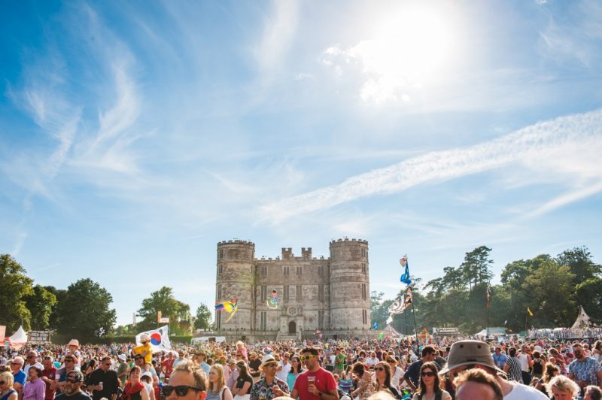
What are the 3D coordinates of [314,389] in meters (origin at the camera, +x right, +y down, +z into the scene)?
(0.17, 2.38, 5.79)

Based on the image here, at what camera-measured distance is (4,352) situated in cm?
2755

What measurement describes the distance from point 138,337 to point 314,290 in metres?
44.4

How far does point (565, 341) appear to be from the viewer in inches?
1271

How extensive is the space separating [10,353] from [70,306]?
117 ft

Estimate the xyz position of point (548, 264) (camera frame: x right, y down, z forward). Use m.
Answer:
(30.08, 7.81, 56.06)

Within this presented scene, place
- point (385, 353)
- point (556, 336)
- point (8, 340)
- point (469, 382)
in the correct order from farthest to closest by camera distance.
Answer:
point (556, 336) > point (8, 340) > point (385, 353) > point (469, 382)

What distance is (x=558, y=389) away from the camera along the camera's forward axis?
4551mm

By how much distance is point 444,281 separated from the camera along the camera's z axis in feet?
249

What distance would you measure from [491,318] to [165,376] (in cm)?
5697

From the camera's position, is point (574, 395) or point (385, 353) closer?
point (574, 395)

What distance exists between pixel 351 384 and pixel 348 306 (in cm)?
4859

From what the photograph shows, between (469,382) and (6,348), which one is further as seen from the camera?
(6,348)

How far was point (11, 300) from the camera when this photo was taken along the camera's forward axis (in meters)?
46.2

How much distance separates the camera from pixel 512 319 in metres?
58.2

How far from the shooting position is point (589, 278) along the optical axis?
197 feet

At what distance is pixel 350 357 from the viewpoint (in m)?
18.5

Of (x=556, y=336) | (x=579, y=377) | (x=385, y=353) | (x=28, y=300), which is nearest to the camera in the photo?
(x=579, y=377)

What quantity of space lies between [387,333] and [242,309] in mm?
19452

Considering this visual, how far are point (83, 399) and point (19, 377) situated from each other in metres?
3.29

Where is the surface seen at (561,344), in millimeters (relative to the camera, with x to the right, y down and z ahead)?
(13542, 7524, 24000)

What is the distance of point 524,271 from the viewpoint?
221 ft

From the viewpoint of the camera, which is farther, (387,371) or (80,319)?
(80,319)
